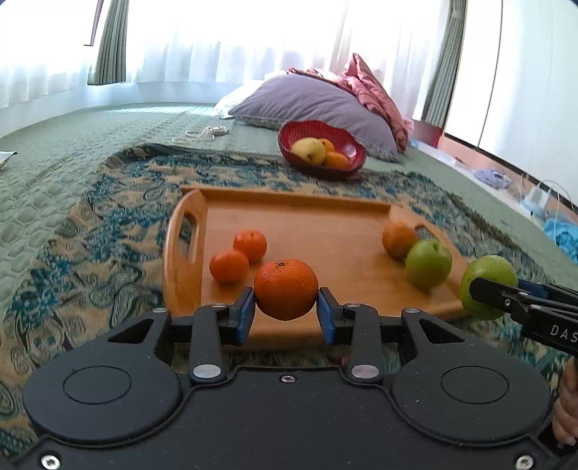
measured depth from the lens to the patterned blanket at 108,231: 27.6 cm.
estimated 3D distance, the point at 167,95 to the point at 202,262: 159.2 cm.
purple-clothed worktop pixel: Not visible.
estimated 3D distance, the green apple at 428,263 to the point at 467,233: 27.9 cm.
